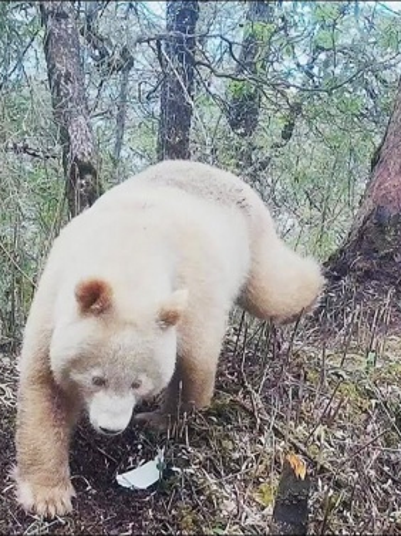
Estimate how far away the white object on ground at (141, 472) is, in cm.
288.9
